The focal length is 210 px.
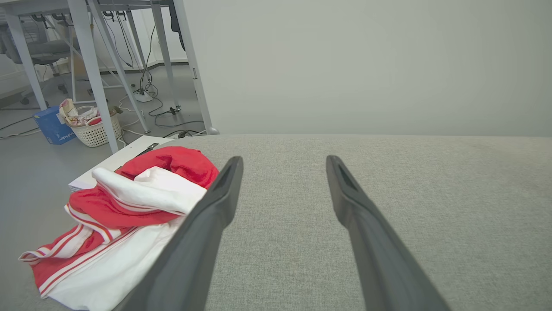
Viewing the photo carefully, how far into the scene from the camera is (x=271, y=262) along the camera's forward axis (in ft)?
0.75

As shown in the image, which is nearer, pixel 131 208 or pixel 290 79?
pixel 131 208

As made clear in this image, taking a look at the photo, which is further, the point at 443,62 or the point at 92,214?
the point at 443,62

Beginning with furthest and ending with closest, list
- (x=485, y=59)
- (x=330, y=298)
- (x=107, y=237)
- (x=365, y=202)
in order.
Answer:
(x=485, y=59) > (x=107, y=237) > (x=330, y=298) > (x=365, y=202)

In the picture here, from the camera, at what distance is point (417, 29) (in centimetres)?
50.4

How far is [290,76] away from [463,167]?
0.46 metres

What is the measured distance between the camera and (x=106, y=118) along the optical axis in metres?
0.94

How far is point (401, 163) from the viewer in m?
0.35

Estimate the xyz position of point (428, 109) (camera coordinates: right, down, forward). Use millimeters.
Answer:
(452, -114, 610)

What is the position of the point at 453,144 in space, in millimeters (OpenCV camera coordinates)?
(356, -7, 409)

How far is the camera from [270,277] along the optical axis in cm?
21.6

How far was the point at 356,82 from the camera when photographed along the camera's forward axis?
1.966 ft

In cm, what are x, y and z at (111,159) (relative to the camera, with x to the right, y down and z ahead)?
(-60.8, 3.9, 76.7)

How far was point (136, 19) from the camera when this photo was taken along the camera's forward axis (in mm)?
2317

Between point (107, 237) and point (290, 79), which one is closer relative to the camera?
point (107, 237)

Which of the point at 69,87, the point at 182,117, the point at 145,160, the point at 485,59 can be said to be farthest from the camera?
the point at 69,87

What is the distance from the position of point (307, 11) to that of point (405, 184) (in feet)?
1.52

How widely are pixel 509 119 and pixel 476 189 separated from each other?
51.5 centimetres

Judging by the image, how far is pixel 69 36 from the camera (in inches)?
72.19

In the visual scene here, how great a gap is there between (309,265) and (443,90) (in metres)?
0.63

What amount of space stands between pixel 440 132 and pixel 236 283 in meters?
0.72

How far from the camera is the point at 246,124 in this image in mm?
738

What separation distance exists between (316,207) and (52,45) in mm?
2632
